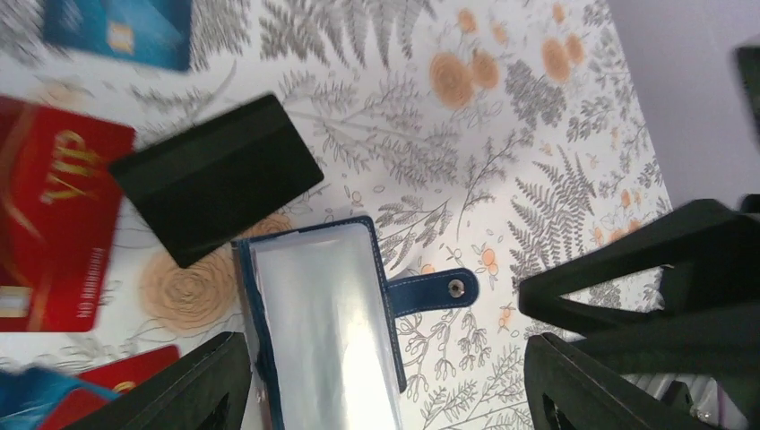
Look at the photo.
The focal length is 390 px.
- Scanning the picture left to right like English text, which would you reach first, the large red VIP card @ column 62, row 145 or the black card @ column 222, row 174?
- The large red VIP card.
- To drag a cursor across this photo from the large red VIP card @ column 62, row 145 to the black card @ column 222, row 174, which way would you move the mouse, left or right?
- Right.
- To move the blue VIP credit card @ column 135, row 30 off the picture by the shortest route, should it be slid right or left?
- Left.
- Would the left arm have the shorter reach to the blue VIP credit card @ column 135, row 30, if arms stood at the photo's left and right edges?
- Yes.
